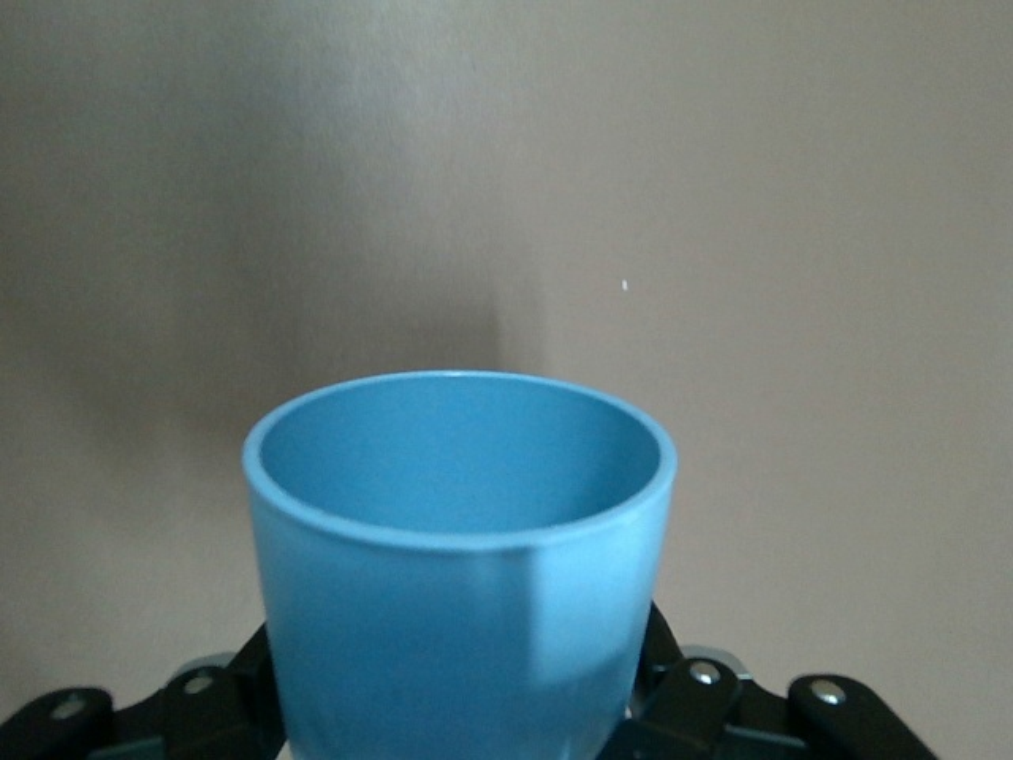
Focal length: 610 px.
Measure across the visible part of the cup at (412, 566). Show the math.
True size ≈ 6.9 cm
Opposite edges: (258, 566), (657, 566)
Apparent size = 657 − 258 = 399 px
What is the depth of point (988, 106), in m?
0.241
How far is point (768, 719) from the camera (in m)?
0.103
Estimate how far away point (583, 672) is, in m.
0.102
